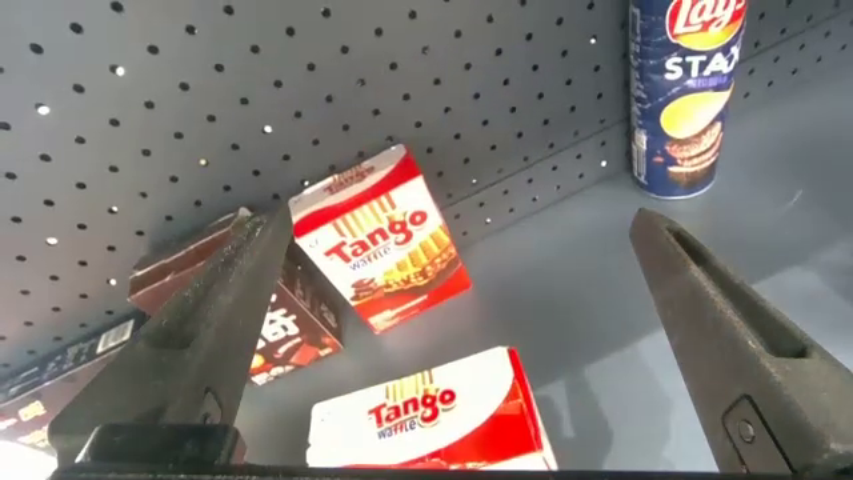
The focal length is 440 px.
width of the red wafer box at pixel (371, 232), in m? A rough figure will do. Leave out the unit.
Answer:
0.10
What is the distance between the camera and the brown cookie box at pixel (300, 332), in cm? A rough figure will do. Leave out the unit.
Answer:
37
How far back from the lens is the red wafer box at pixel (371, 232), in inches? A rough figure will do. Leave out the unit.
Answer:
12
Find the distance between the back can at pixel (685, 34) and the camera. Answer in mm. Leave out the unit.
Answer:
280
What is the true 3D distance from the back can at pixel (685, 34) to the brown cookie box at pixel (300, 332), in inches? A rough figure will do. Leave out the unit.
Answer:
14
